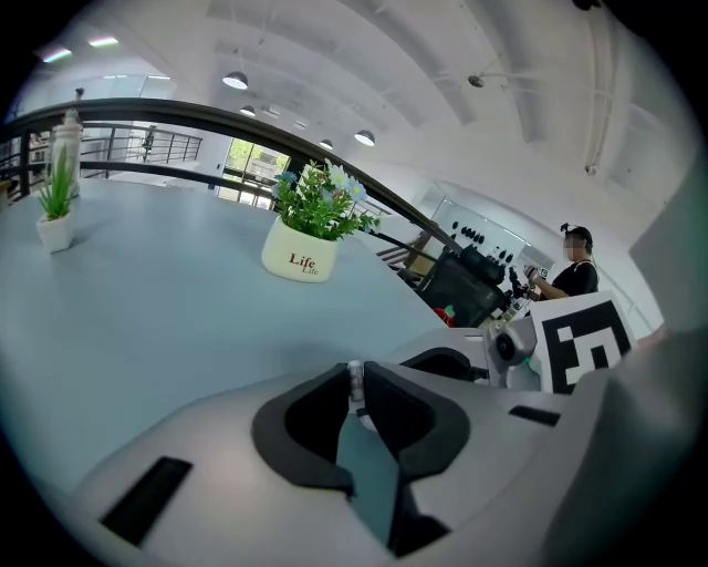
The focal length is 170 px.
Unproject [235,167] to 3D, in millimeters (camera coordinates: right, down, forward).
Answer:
(-3647, -3508, 3822)

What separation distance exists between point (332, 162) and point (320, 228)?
0.505 metres

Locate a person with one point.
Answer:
(570, 272)

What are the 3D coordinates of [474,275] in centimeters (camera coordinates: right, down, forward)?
(84.7, -5.9, 105.3)

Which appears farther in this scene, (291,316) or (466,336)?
(291,316)

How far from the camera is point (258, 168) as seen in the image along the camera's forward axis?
4.023m

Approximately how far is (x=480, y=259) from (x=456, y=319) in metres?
0.464

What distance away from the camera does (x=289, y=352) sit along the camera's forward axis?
6.17 inches

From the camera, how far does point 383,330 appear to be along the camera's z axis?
0.871 ft

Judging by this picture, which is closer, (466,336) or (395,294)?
(466,336)

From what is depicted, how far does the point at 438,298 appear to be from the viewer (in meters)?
1.074

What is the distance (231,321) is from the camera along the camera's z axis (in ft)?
0.488

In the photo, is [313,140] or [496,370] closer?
[496,370]

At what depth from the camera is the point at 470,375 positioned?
104mm

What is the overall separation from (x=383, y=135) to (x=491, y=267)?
5025 millimetres

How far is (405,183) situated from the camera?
3.860 m

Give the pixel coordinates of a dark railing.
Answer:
(199,116)

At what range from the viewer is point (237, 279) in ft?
0.652

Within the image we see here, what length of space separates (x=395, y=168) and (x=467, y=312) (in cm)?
441.5
